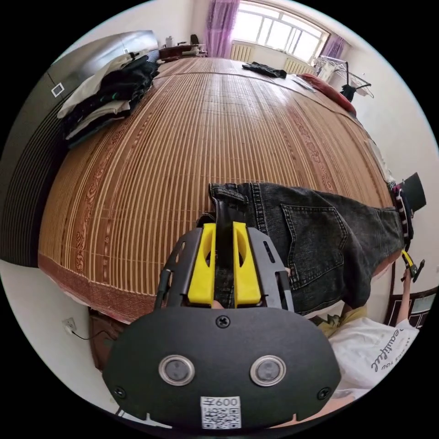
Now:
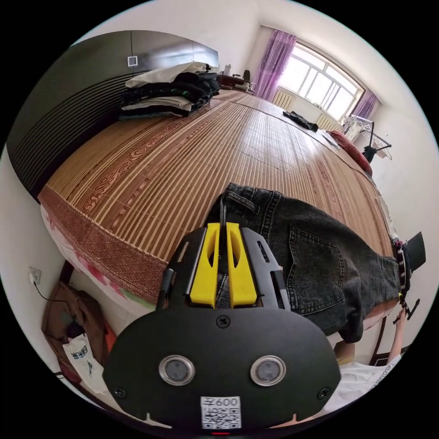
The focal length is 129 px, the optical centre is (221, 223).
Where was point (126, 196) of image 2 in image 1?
[101, 247]
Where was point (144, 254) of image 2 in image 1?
[137, 295]
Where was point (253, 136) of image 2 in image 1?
[209, 107]
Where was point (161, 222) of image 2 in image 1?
[137, 262]
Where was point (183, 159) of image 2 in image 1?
[134, 179]
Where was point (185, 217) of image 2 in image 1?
[155, 250]
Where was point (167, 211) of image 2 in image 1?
[138, 250]
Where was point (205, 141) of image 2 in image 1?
[152, 142]
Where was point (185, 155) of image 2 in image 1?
[135, 172]
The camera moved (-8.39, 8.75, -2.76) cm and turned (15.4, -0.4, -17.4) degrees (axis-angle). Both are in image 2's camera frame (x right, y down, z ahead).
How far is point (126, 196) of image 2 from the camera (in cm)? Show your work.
In image 1: (101, 247)
Lens distortion: too large to triangulate
Depth ≈ 24.7 cm
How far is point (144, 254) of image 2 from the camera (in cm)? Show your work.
In image 1: (137, 295)
Lens distortion: too large to triangulate
Depth ≈ 20.3 cm
